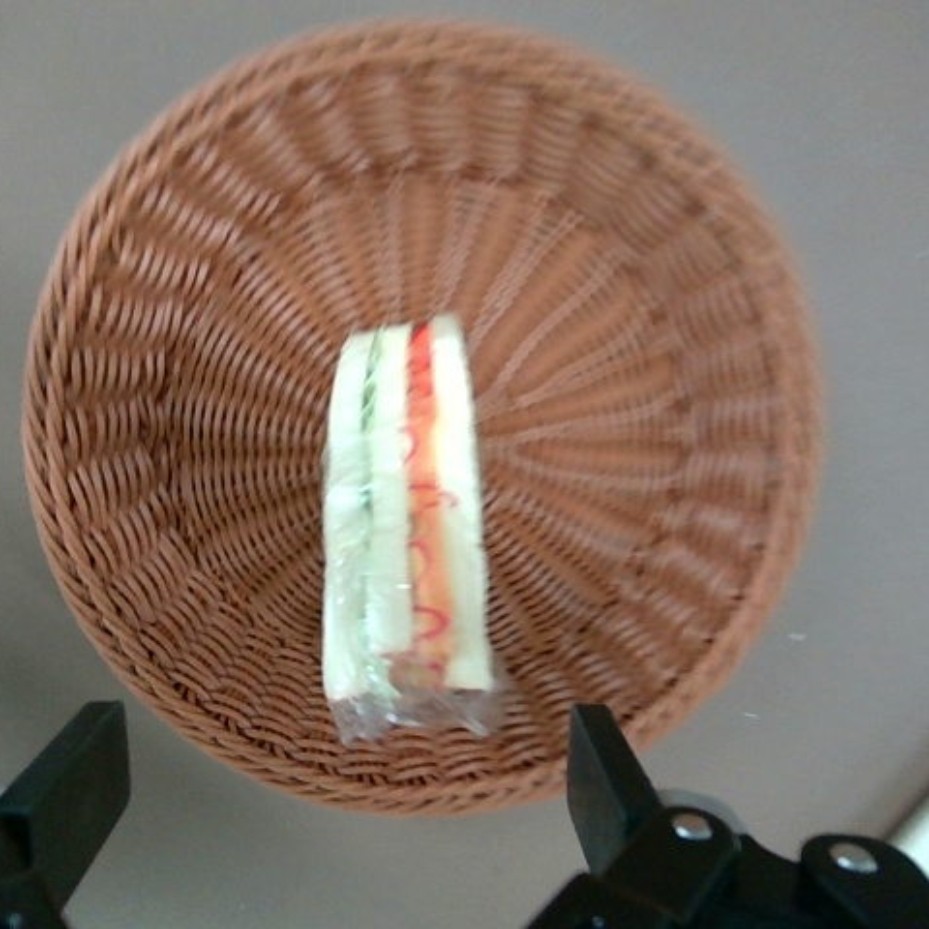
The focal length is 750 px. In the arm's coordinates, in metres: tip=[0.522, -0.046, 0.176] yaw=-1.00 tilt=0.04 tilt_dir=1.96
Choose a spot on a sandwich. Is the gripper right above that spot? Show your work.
Sandwich: at (405, 533)
Where the gripper would land: (374, 627)
Error right in the image ≈ 0.009 m
Error up in the image ≈ 0.023 m
Image right, in the arm's axes = (cos(yaw), sin(yaw)) = (cos(-1.00), sin(-1.00)) = (0.540, -0.841)
Image up, in the arm's axes = (-sin(yaw), cos(yaw)) = (0.841, 0.540)
Move = error right × image right + error up × image up = 0.009 × (0.540, -0.841) + 0.023 × (0.841, 0.540) = (0.024, 0.005) m
Target = tip + move = (0.522, -0.046) + (0.024, 0.005) = (0.546, -0.041) m
Distance to move = √(0.024² + 0.005²) = 0.025 m
Lined up (within 0.02 m)? 0.025 ≥ 0.02, so no
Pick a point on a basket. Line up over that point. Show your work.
Basket: at (175, 291)
Where the gripper would land: (374, 627)
Error right in the image ≈ -0.085 m
Error up in the image ≈ 0.103 m
Image right, in the arm's axes = (cos(yaw), sin(yaw)) = (cos(-1.00), sin(-1.00)) = (0.540, -0.841)
Image up, in the arm's axes = (-sin(yaw), cos(yaw)) = (0.841, 0.540)
Move = error right × image right + error up × image up = -0.085 × (0.540, -0.841) + 0.103 × (0.841, 0.540) = (0.041, 0.127) m
Target = tip + move = (0.522, -0.046) + (0.041, 0.127) = (0.563, 0.081) m
Distance to move = √(0.041² + 0.127²) = 0.133 m
Lined up before moving (within 0.02 m)? 0.133 ≥ 0.02, so no
